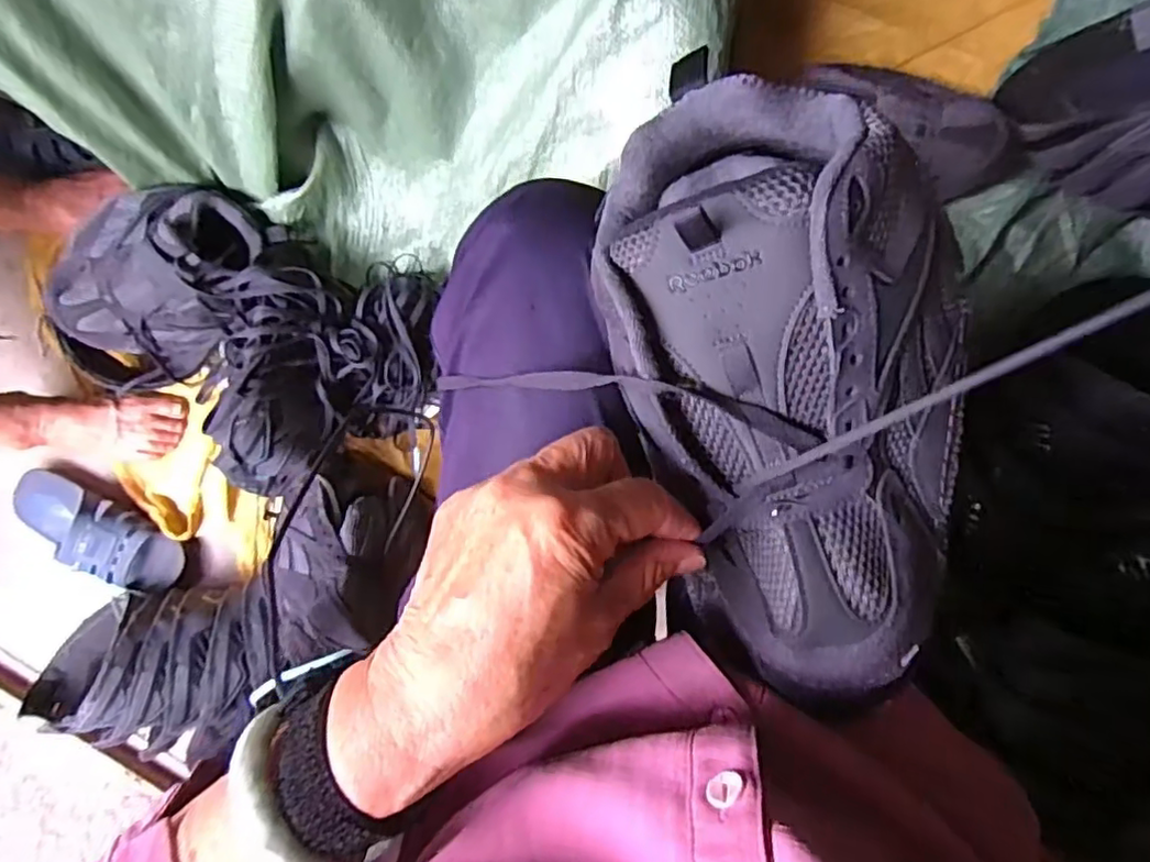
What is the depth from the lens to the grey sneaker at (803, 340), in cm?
27.8
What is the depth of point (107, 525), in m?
0.79
